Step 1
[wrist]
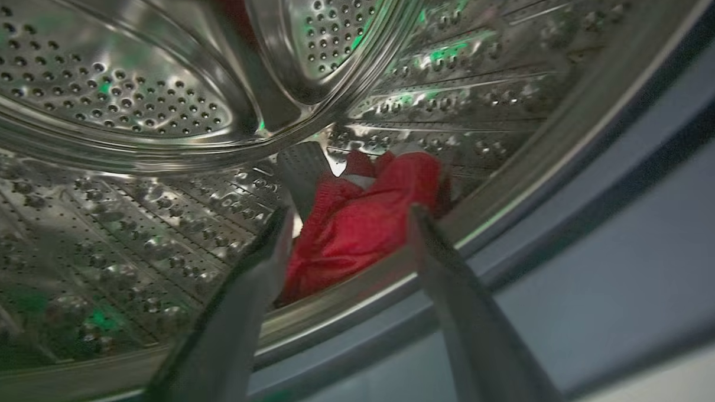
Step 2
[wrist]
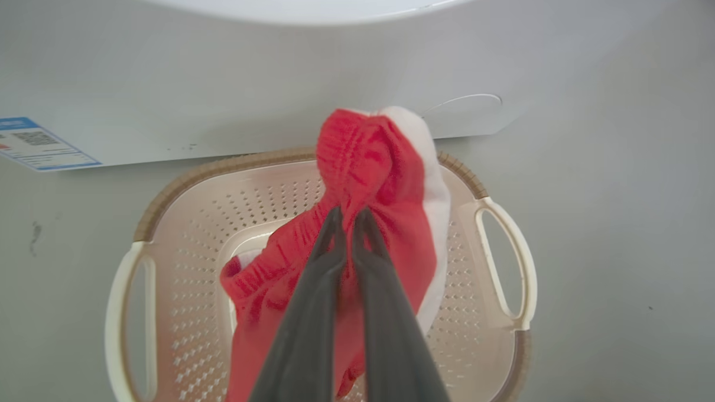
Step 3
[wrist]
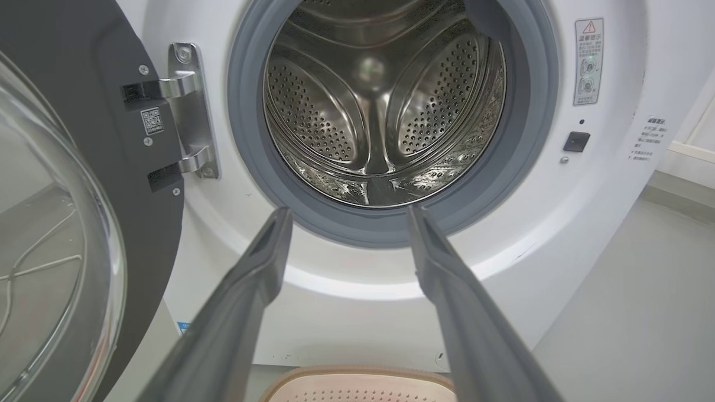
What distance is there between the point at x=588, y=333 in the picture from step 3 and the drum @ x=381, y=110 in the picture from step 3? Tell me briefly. It's about 712 millimeters.
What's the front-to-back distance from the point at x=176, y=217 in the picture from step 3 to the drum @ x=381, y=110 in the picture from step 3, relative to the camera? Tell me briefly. Roughly 387 millimeters farther from the camera.
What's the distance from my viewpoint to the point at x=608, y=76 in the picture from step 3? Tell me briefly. Maybe 281 millimeters.
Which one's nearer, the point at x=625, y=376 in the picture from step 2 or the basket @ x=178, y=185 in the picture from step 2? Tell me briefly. Closer: the basket @ x=178, y=185 in the picture from step 2
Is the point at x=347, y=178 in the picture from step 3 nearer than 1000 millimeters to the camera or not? Yes.
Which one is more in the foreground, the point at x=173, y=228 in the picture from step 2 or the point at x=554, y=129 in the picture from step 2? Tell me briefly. The closer one is the point at x=173, y=228 in the picture from step 2.
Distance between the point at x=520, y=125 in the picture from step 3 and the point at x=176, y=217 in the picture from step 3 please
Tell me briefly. Roughly 377 millimeters in a straight line.
